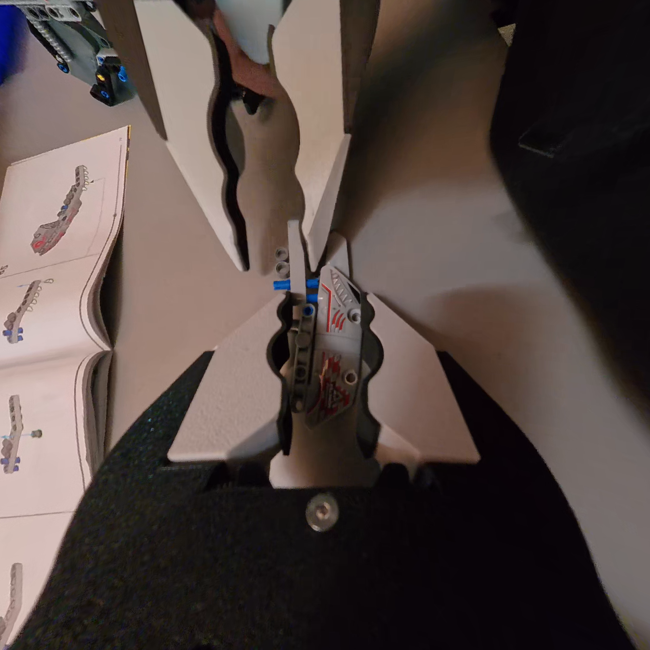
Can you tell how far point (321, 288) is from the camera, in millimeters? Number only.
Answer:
145
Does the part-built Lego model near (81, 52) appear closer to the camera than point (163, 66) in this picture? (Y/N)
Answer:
N
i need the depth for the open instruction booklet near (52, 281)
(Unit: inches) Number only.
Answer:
7.3
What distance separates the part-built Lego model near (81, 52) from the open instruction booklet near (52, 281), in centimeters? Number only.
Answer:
18.0
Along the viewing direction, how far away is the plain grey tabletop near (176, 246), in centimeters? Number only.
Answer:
19.0
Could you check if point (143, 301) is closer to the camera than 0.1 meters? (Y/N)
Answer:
N
